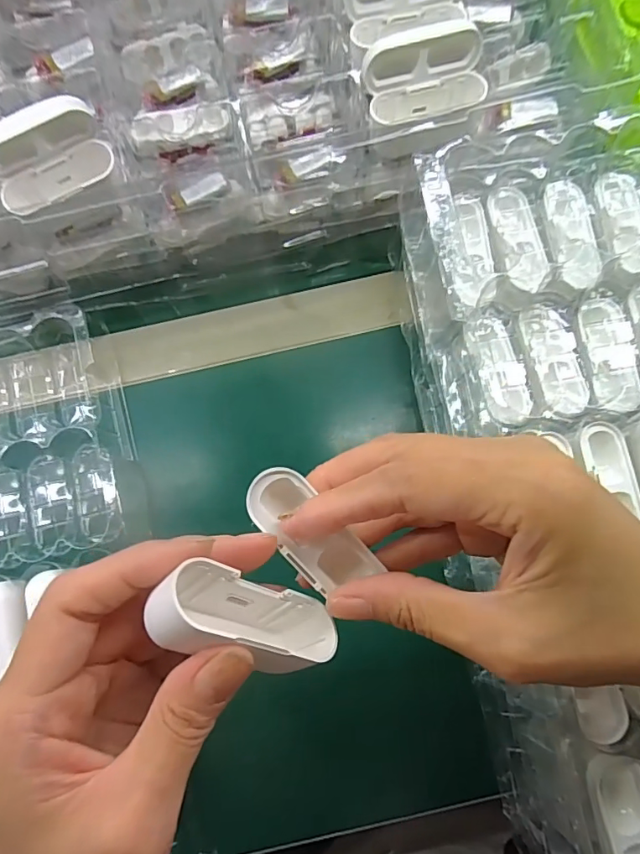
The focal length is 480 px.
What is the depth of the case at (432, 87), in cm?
27.5
